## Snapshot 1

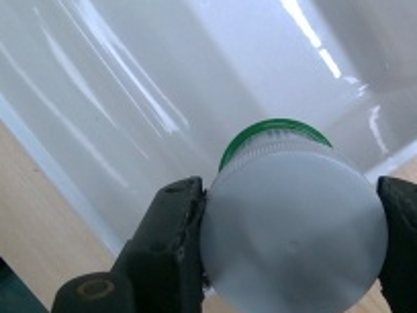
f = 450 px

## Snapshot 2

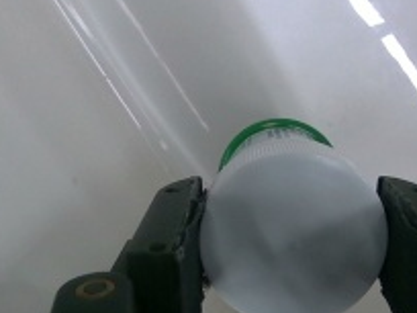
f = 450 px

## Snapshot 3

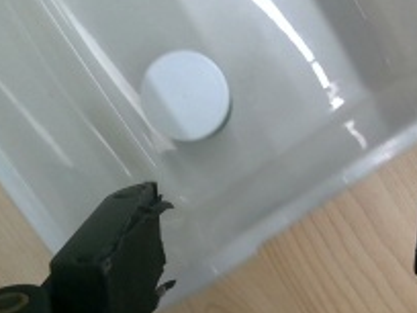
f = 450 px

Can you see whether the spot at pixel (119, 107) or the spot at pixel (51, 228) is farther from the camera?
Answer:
spot at pixel (119, 107)
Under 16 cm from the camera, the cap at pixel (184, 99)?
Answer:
No
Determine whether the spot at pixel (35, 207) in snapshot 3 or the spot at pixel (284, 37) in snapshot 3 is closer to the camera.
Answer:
spot at pixel (35, 207) in snapshot 3
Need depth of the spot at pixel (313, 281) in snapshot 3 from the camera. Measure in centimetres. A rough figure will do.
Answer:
26
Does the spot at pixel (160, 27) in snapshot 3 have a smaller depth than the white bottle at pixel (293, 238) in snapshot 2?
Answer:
No
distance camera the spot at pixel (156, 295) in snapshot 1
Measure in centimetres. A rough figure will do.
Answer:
7
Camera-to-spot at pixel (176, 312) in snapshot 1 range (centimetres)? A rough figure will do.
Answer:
7
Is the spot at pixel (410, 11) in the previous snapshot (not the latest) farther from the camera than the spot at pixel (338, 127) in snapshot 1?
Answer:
No
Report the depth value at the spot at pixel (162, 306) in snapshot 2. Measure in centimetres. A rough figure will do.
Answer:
7
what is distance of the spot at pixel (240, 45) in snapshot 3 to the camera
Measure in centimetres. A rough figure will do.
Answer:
26
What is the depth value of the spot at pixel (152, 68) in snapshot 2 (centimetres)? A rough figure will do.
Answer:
19
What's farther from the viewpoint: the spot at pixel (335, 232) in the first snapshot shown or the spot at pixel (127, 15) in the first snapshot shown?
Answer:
spot at pixel (127, 15) in the first snapshot shown
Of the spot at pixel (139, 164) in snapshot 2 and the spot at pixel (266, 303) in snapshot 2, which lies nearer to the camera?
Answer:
spot at pixel (266, 303) in snapshot 2
